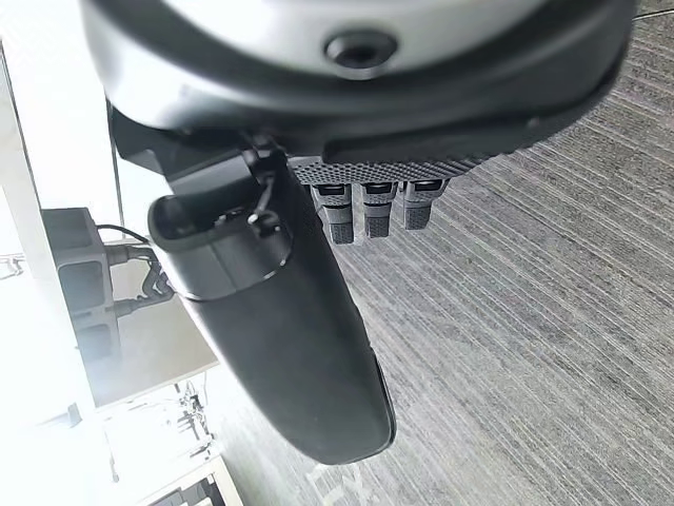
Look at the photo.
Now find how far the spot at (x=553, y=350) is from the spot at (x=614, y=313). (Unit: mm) about 120 mm
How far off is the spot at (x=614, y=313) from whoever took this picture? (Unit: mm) about 522 mm
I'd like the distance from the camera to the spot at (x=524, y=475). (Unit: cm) about 68 cm
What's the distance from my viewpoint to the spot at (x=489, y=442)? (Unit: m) about 0.72 m
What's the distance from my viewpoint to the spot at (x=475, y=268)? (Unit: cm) about 66 cm
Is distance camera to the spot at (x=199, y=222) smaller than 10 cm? yep
